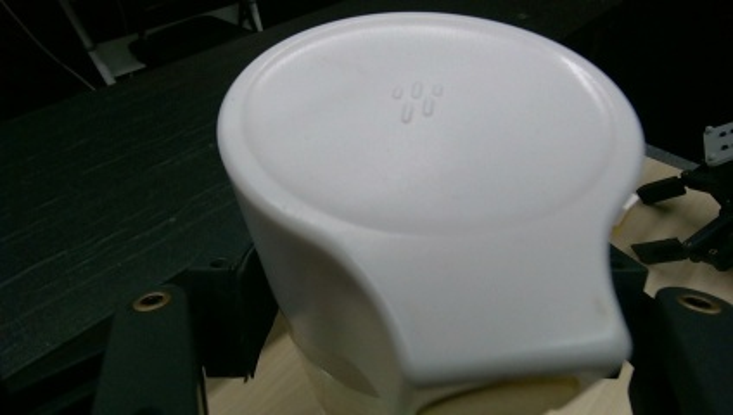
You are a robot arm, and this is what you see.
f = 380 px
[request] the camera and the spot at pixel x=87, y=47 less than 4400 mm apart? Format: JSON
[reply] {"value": true}
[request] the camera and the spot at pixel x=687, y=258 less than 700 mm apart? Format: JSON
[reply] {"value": true}
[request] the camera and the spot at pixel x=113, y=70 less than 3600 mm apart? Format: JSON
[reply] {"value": true}
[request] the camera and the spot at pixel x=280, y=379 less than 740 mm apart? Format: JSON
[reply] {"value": true}
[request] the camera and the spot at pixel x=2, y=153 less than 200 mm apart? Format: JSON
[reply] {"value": false}
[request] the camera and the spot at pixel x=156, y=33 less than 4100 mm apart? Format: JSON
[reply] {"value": true}
